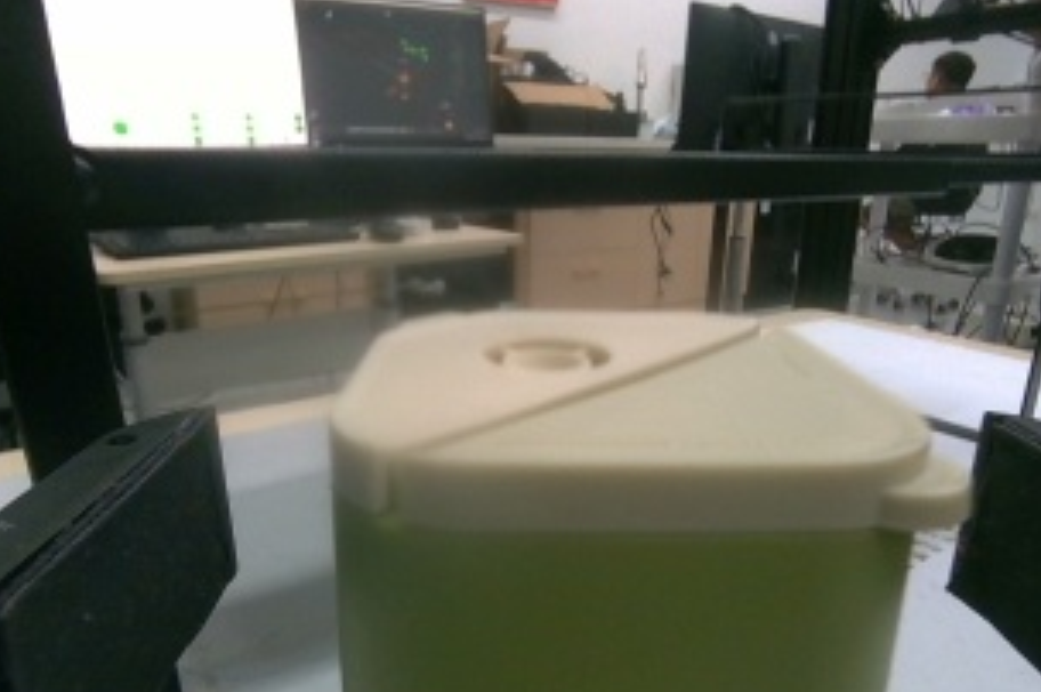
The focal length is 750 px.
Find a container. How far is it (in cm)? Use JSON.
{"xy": [628, 553], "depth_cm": 6.5}
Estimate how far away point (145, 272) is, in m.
1.127
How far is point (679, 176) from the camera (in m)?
0.199
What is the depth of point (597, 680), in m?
0.069
